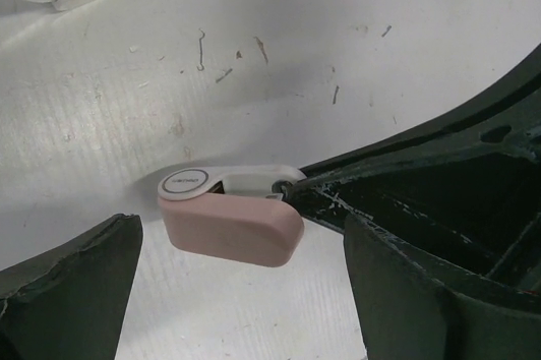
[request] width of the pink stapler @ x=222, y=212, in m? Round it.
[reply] The pink stapler @ x=222, y=212 has a width of 0.06 metres.
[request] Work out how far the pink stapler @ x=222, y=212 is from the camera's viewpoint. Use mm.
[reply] From where the picture was taken, the pink stapler @ x=222, y=212 is about 155 millimetres away.
